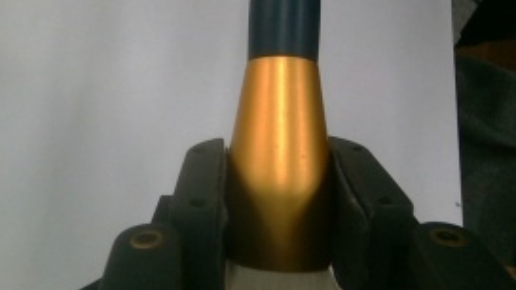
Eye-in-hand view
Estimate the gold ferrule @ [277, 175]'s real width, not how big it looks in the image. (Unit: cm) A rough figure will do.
2 cm.

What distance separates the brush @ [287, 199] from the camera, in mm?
75 mm.

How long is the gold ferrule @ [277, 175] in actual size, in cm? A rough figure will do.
4 cm.

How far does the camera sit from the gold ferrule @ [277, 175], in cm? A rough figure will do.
8 cm.

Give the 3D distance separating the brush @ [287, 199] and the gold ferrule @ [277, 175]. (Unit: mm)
5 mm.

